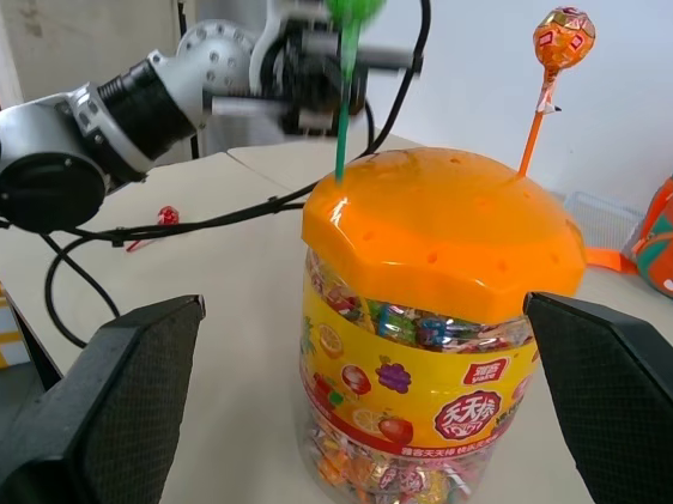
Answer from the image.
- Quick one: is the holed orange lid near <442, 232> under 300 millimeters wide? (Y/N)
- Y
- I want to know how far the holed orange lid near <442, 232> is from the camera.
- around 20.0 centimeters
